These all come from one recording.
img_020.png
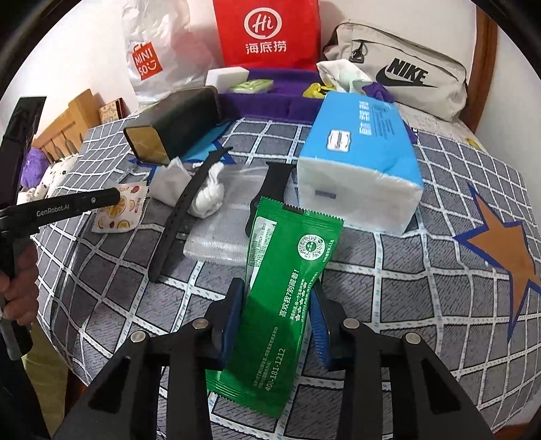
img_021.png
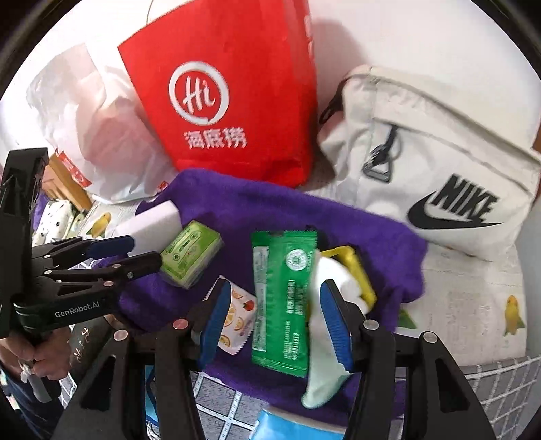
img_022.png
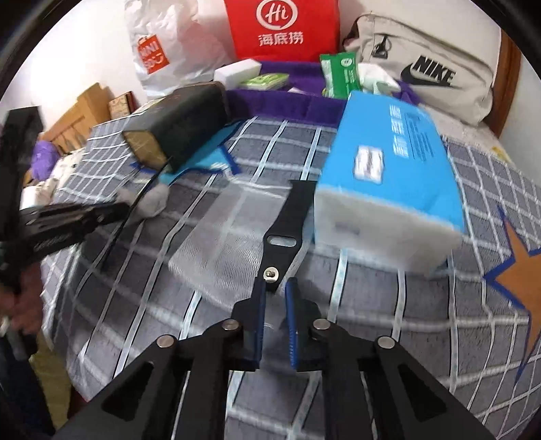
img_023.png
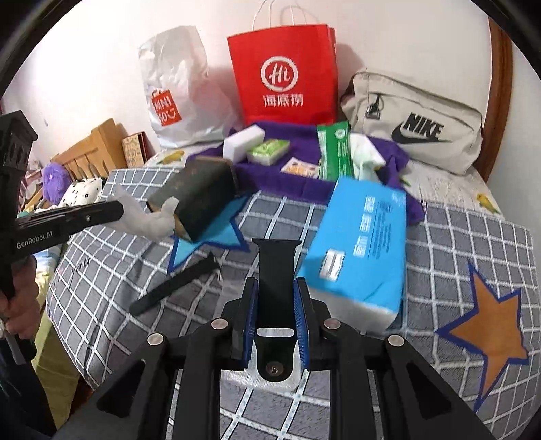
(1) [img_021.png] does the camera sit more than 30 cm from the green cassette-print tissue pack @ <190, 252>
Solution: No
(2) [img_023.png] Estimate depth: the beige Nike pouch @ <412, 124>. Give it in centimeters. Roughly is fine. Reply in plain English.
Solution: Depth: 32 cm.
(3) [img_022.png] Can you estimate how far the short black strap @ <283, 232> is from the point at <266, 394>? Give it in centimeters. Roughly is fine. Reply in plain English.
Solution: Roughly 10 cm.
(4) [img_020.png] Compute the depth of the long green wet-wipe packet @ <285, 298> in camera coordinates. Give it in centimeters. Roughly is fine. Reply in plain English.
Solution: 11 cm, roughly.
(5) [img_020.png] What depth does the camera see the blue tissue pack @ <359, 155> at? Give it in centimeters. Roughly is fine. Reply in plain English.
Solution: Maybe 12 cm.
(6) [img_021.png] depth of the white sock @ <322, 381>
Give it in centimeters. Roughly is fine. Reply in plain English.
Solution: Roughly 11 cm.
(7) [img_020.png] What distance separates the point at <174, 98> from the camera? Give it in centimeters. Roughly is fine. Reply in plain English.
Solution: About 23 cm.
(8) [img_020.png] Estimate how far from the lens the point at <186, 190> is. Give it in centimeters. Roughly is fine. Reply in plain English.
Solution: Depth: 17 cm.
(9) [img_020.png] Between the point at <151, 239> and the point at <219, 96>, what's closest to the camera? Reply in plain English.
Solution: The point at <151, 239>, by the look of it.
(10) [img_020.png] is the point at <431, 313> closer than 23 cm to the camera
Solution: Yes
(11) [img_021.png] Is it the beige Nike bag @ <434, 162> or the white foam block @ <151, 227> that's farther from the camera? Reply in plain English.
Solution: The farther one is the white foam block.
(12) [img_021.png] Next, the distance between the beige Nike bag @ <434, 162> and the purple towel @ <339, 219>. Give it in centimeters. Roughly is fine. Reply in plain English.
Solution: Straight line: 13 cm.
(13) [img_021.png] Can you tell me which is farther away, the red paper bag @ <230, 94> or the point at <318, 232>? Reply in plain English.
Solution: The point at <318, 232> is further away.
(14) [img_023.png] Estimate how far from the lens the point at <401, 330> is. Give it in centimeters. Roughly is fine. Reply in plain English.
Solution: I'd say 15 cm.
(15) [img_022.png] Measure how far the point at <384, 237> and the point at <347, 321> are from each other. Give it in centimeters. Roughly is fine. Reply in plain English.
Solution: Looks like 5 cm.
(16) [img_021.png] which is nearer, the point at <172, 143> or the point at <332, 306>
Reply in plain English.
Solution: That would be the point at <332, 306>.
